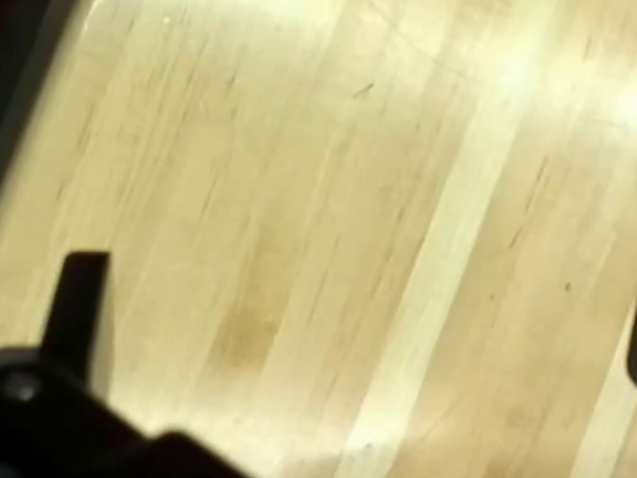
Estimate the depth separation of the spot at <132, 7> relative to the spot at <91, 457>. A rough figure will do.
How much farther the spot at <132, 7> is than the spot at <91, 457> from the camera: 0.24 m.
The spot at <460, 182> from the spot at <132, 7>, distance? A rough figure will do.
The segment joining the spot at <460, 182> and the spot at <132, 7> has a length of 0.17 m.
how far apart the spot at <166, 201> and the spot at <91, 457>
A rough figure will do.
Measured in 3D, the distance from the spot at <166, 201> to the spot at <91, 457> is 0.26 m.
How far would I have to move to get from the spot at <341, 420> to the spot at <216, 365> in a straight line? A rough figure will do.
The distance of the spot at <341, 420> from the spot at <216, 365> is about 0.07 m.
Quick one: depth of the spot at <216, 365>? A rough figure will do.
In this image, the depth of the spot at <216, 365> is roughly 0.37 m.
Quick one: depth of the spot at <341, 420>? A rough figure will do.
The spot at <341, 420> lies at roughly 0.41 m from the camera.
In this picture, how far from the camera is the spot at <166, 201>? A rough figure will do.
The spot at <166, 201> sits 0.35 m from the camera.
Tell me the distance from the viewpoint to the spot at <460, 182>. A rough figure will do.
The distance from the camera to the spot at <460, 182> is 0.42 m.
